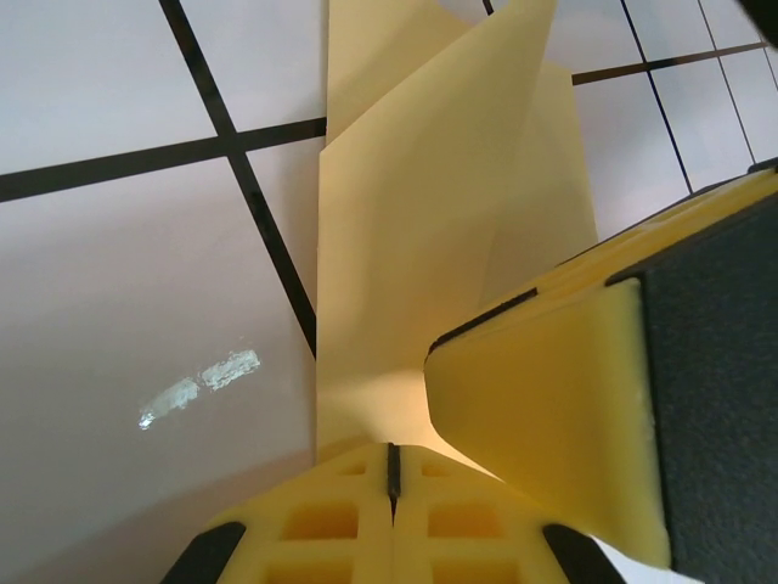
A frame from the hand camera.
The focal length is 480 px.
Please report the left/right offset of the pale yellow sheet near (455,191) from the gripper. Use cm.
right by 1.6
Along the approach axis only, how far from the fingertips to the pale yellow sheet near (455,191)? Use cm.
5.5
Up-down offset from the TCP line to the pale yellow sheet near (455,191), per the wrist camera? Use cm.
up by 4.1
